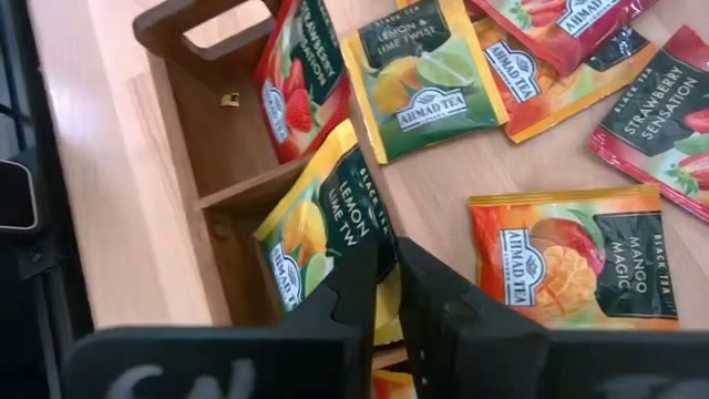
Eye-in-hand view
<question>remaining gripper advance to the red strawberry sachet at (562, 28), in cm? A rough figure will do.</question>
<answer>9 cm.</answer>
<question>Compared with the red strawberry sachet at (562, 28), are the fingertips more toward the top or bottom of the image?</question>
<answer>Bottom.</answer>
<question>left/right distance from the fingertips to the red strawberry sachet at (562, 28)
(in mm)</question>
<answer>Right by 88 mm.</answer>
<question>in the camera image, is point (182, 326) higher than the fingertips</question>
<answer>No.</answer>
